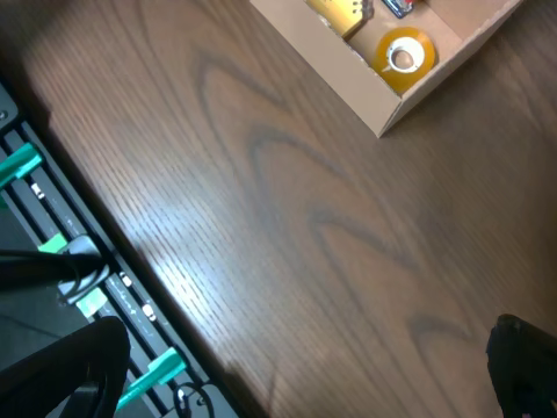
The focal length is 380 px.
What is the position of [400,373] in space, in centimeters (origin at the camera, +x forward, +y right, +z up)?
(34.2, 11.4, -15.2)

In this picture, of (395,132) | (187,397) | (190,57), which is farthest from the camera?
(190,57)

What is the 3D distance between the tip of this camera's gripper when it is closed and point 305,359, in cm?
27.8

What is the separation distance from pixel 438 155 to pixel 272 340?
23.8 centimetres

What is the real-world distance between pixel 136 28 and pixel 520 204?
0.419 meters

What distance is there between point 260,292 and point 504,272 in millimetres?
231

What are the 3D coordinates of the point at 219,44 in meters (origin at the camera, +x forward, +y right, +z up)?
(0.381, -0.058, 0.165)

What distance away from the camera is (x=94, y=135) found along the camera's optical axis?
38.7 cm

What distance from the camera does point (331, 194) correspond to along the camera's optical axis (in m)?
0.361

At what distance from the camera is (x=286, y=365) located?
352 mm

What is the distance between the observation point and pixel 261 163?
36.9 centimetres

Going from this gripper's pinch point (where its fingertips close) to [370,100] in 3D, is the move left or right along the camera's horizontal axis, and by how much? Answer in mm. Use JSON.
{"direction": "right", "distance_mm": 70}

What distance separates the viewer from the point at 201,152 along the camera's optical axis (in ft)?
1.231

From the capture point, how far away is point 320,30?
11.07 inches

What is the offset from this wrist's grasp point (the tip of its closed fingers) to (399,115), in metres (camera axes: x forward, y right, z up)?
(0.225, 0.099, 0.115)

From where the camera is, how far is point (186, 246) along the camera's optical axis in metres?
0.369

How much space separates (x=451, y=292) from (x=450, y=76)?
21.0cm

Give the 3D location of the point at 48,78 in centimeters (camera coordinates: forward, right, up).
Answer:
(39.6, -23.4, 13.3)

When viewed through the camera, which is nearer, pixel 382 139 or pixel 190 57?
pixel 382 139

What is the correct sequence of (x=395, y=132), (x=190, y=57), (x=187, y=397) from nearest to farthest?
(x=187, y=397) → (x=395, y=132) → (x=190, y=57)

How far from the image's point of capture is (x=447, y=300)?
1.125 feet

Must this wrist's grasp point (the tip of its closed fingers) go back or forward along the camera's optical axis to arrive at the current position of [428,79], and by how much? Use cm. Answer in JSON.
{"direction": "forward", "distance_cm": 16.6}

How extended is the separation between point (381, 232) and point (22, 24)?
0.423 meters

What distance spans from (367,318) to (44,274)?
0.270 metres

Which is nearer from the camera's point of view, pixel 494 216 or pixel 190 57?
pixel 494 216

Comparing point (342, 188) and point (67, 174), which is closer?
point (342, 188)

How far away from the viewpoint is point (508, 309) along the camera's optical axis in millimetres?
337
